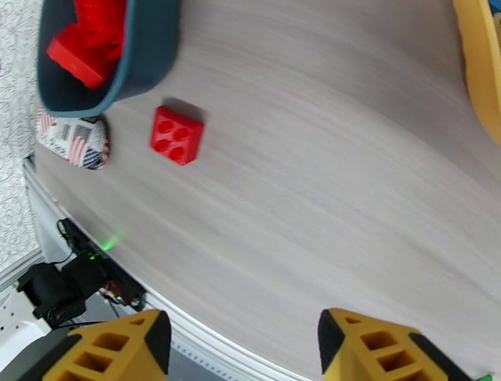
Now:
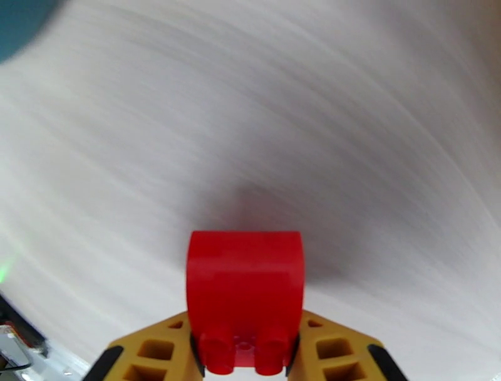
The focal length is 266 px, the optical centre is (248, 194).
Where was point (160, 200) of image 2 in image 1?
[241, 161]
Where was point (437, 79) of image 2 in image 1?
[373, 80]
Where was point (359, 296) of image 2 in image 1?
[357, 218]
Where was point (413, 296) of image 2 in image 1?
[398, 223]
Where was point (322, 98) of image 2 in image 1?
[310, 104]
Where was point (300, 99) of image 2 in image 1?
[300, 106]
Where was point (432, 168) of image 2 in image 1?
[381, 132]
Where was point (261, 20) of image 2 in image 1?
[277, 71]
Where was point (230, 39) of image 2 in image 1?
[265, 82]
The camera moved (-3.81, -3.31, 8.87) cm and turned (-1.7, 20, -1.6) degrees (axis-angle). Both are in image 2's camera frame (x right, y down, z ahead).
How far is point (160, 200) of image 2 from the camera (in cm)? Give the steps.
Same point in image 1: (241, 161)
Lens distortion: small
With the camera's turn undone = (241, 161) rotated by (1.7, -20, 1.6) degrees = (144, 149)
Parallax in y = 149 - 200 = -51 px
Pixels from centre = 149 - 194 = -45 px
Depth = (focal length × move down - pixels from centre × move ahead) / parallax = (266 × (-3.31) - (-45) × 8.87) / (-51) = (-880.46 - (-399.15)) / (-51) = -481.31 / (-51) = 9.4 cm
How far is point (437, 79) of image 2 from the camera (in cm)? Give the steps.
Same point in image 1: (373, 80)
Lens distortion: too large to triangulate
Depth ≈ 6.6 cm
